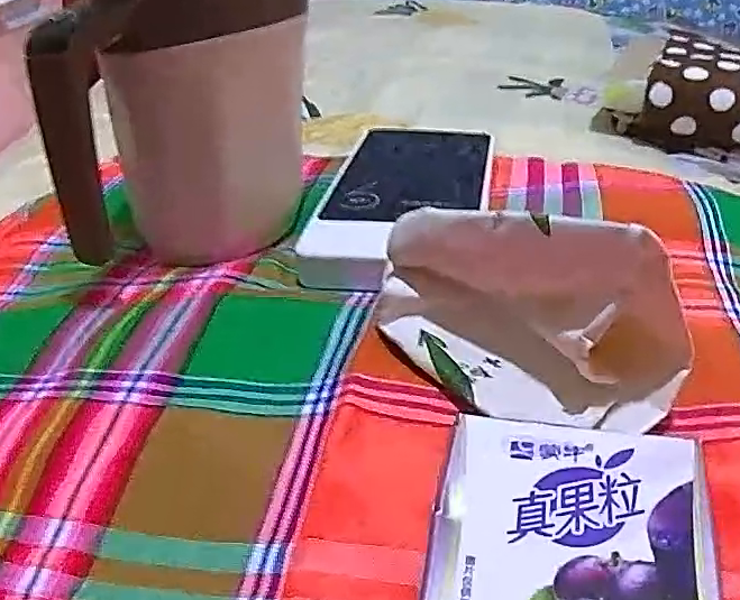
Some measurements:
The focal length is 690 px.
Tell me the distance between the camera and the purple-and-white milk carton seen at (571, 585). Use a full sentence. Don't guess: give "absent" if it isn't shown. From where the picture was taken, the purple-and-white milk carton seen at (571, 585) is about 10.0 centimetres away.
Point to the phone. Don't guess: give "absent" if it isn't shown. (403, 191)
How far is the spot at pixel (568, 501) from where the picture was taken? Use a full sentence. The camera sees the spot at pixel (568, 501) at a depth of 11.4 centimetres.
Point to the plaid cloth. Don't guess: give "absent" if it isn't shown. (8, 552)
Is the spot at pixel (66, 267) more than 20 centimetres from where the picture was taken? Yep
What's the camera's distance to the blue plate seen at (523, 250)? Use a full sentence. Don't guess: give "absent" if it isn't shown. absent
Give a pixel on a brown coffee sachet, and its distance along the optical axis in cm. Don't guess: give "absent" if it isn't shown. absent
